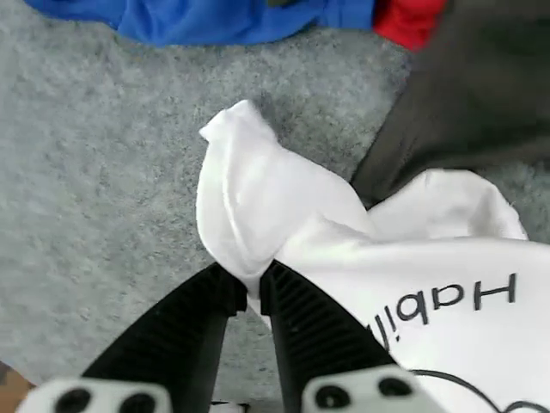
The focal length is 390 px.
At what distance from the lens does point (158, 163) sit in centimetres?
19.8

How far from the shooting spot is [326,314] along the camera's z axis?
100mm

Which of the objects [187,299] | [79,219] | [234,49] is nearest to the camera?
[187,299]

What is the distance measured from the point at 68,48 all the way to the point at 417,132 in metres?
0.165

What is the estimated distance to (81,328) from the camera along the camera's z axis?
240mm

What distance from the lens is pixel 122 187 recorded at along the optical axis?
0.204 meters

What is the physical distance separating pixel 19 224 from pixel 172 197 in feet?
0.281

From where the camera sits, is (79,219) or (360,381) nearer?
(360,381)

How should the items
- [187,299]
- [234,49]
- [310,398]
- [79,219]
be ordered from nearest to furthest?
[310,398] → [187,299] → [234,49] → [79,219]

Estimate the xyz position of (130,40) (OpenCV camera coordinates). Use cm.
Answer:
(-5.9, -7.2, 17.4)

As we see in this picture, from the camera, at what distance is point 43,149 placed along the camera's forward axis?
195mm

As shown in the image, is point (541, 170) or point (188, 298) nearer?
point (188, 298)

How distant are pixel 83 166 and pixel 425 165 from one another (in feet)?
0.558

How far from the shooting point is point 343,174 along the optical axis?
201 mm

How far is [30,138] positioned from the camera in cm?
19.3

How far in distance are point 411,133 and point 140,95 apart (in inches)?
5.11

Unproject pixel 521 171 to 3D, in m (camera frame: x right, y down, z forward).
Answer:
(0.132, -0.015, 0.201)

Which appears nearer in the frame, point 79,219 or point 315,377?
point 315,377

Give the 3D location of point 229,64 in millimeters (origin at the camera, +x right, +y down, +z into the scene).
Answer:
(-16, -63, 179)

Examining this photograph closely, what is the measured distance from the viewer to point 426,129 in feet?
0.606

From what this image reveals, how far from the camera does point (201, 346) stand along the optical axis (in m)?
0.091

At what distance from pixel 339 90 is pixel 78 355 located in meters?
0.223
